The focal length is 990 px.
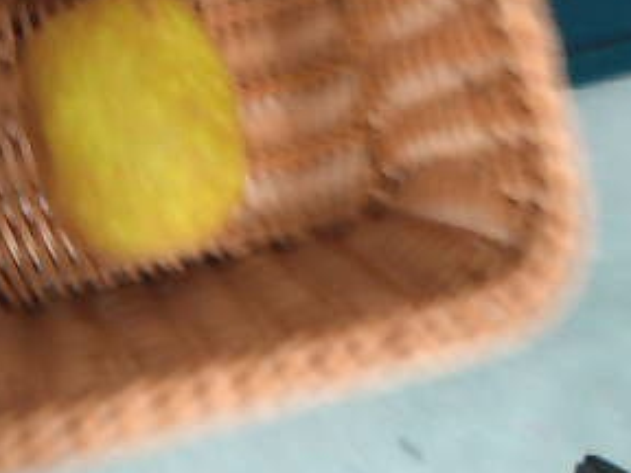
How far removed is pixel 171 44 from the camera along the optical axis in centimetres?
24.5

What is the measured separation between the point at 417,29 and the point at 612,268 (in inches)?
4.26

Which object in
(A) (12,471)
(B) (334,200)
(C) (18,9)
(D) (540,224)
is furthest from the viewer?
(B) (334,200)

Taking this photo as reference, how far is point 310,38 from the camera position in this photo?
0.300 meters

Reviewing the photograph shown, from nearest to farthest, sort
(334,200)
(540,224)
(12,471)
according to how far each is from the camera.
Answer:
1. (12,471)
2. (540,224)
3. (334,200)

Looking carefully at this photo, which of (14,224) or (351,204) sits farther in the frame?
(351,204)

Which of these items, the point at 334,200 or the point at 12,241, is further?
the point at 334,200

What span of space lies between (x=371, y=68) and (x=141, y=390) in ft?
0.399

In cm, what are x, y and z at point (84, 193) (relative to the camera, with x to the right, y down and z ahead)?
(-5.7, -1.1, 24.2)

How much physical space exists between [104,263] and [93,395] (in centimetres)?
5.7

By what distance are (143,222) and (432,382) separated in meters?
0.117

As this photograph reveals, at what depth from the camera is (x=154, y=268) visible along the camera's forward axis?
0.283 m

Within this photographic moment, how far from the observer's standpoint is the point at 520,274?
255mm

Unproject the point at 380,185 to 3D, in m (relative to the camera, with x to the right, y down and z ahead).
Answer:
(0.019, -0.015, 0.302)

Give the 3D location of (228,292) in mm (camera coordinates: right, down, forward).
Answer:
(-24, 15, 273)

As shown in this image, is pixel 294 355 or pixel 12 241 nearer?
pixel 294 355

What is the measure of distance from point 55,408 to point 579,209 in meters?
0.137

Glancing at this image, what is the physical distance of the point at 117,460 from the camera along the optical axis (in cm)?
29.0

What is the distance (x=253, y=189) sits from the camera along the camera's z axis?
29.3cm

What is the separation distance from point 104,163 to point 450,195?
9.8 centimetres

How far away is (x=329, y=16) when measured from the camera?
0.991 ft

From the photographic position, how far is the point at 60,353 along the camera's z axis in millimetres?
252

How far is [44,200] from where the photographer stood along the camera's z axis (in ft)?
0.911
